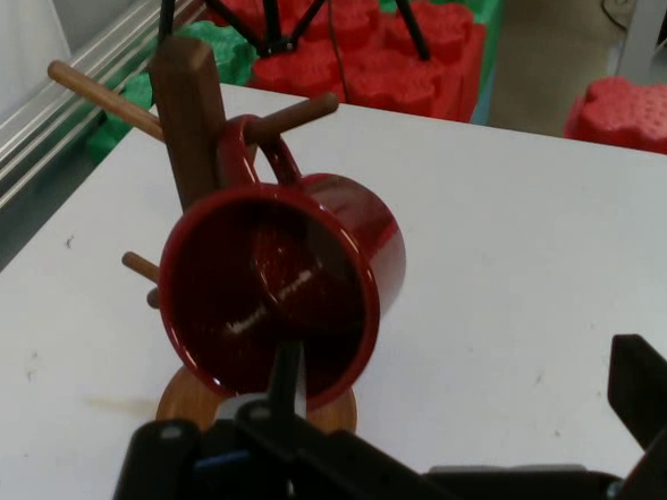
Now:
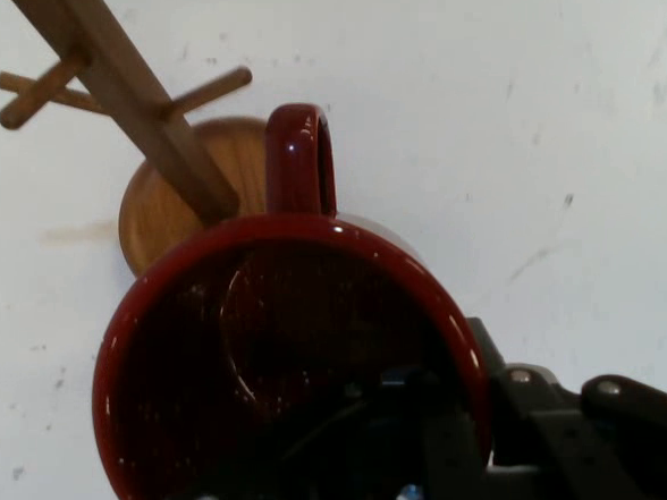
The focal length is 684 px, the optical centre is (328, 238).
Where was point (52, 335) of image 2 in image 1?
[58, 496]
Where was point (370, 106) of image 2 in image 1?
[411, 359]
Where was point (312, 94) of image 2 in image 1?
hidden
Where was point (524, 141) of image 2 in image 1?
[547, 432]
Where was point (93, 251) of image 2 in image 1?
[123, 424]
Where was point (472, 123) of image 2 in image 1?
[501, 401]
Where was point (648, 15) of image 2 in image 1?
out of view
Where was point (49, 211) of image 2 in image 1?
[94, 375]
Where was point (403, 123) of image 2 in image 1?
[438, 383]
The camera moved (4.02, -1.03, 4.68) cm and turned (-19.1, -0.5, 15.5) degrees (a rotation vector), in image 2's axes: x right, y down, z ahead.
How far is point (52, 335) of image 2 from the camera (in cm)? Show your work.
Match in image 1: (58, 496)
Lens distortion: small
Without the rotation = (58, 496) rotated by (19.1, 0.5, -15.5) degrees = (129, 314)
Parallax in x = 129 - 52 = 77 px
Pixels from centre = 129 - 328 = -199 px
Depth = (focal length * move right - pixels from centre * move ahead) / parallax = (684 * 4.02 - (-199) * 4.68) / 77 = (2749.68 - (-931.32)) / 77 = 3681 / 77 = 47.8 cm
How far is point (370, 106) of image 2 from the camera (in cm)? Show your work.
Match in image 1: (411, 359)
Lens distortion: small
Without the rotation = (411, 359) rotated by (19.1, 0.5, -15.5) degrees = (416, 104)
Parallax in x = 416 - 370 = 46 px
Pixels from centre = 416 - 328 = 88 px
Depth = (focal length * move right - pixels from centre * move ahead) / parallax = (684 * 4.02 - 88 * 4.68) / 46 = (2749.68 - 411.84) / 46 = 2337.84 / 46 = 50.8 cm
